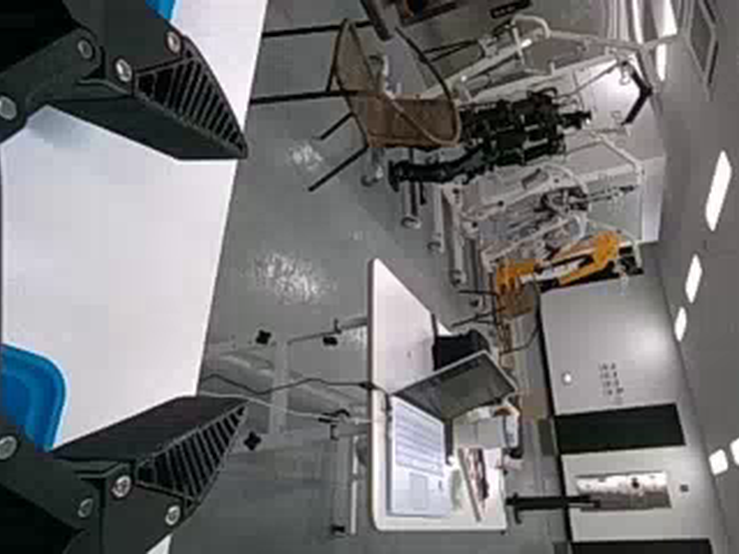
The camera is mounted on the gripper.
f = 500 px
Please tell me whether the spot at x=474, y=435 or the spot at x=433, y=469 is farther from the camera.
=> spot at x=474, y=435
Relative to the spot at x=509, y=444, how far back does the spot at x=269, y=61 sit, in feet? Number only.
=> 3.1
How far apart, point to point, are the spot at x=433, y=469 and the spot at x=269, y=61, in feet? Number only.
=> 6.3
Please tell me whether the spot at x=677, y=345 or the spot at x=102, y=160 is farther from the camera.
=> spot at x=677, y=345
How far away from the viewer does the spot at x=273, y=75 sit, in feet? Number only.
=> 7.7
